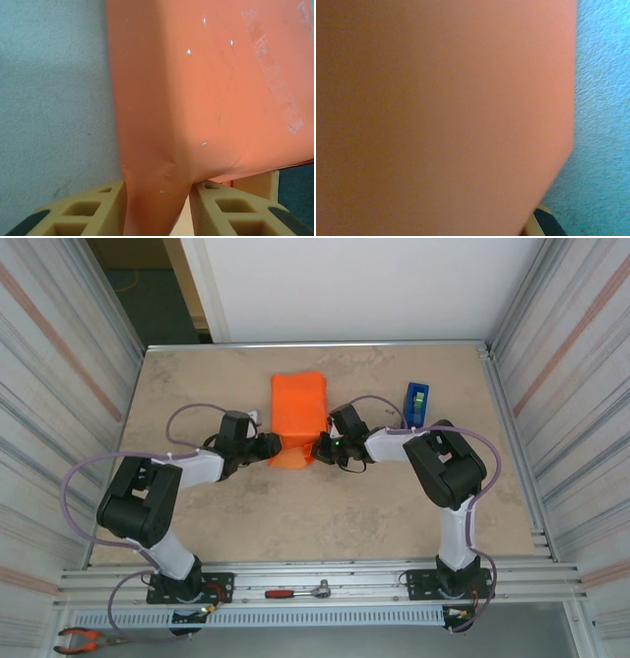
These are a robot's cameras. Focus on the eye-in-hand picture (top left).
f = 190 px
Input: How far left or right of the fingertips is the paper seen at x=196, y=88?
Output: Right: 15 millimetres.
